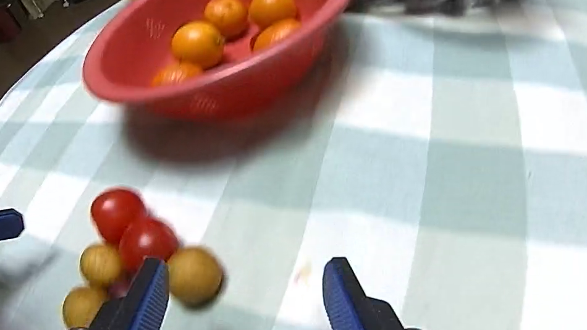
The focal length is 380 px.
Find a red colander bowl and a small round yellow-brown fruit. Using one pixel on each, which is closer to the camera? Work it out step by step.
Red colander bowl: pixel (131, 49), depth ≈ 28.0 cm
Small round yellow-brown fruit: pixel (193, 269), depth ≈ 15.7 cm
Compare the depths: 15.7 < 28.0
Closer: small round yellow-brown fruit
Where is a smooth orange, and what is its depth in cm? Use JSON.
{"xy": [196, 43], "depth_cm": 25.8}
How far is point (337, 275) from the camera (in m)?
0.108
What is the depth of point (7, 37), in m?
2.431
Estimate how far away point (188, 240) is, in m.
0.193
